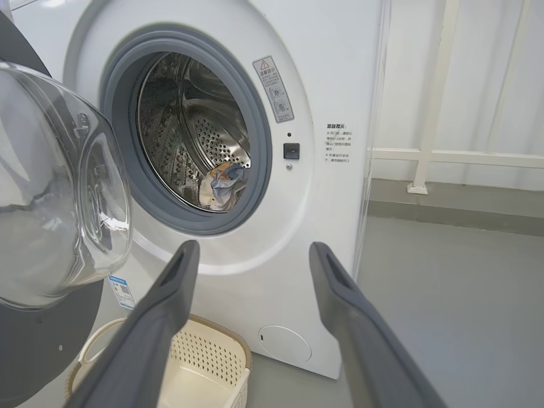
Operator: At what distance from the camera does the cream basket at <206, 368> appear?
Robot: about 539 millimeters
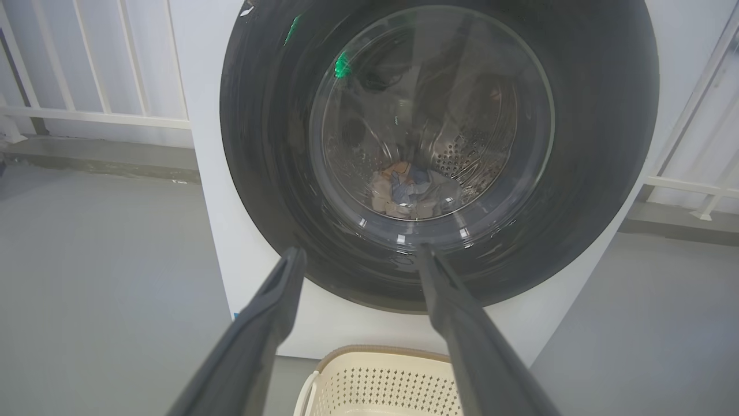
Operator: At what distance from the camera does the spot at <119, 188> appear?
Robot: about 869 millimeters
